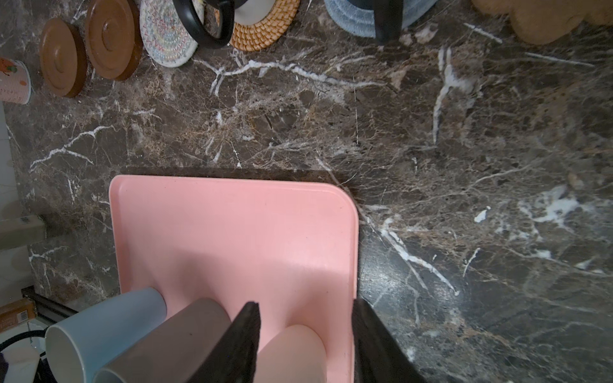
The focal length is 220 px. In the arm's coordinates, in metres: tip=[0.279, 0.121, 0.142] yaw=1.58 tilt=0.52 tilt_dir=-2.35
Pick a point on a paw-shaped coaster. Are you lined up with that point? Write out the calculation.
Paw-shaped coaster: pixel (537, 23)
Spot straight below the gripper: (351, 232)
Error right in the picture ~ 0.124 m
Error up in the picture ~ 0.152 m
Picture right, in the arm's axes = (cos(yaw), sin(yaw)) = (cos(1.58), sin(1.58)) = (-0.009, 1.000)
Picture up, in the arm's axes = (-sin(yaw), cos(yaw)) = (-1.000, -0.009)
Move = error right * picture right + error up * picture up = 0.124 * (-0.009, 1.000) + 0.152 * (-1.000, -0.009) = (-0.153, 0.123) m
New position = tip + move = (0.279, 0.121) + (-0.153, 0.123) = (0.126, 0.244) m
Length of the move = sqrt((-0.153)**2 + 0.123**2) = 0.196 m
Lined up (within 0.02 m)? 0.196 >= 0.02, so no
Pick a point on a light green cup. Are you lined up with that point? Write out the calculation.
Light green cup: pixel (100, 331)
Spot straight below the gripper: (351, 232)
Error right in the picture ~ -0.282 m
Error up in the picture ~ -0.122 m
Picture right, in the arm's axes = (cos(yaw), sin(yaw)) = (cos(1.58), sin(1.58)) = (-0.009, 1.000)
Picture up, in the arm's axes = (-sin(yaw), cos(yaw)) = (-1.000, -0.009)
Move = error right * picture right + error up * picture up = -0.282 * (-0.009, 1.000) + (-0.122) * (-1.000, -0.009) = (0.125, -0.281) m
New position = tip + move = (0.279, 0.121) + (0.125, -0.281) = (0.404, -0.160) m
Length of the move = sqrt(0.125**2 + (-0.281)**2) = 0.308 m
Lined up (within 0.02 m)? 0.308 >= 0.02, so no
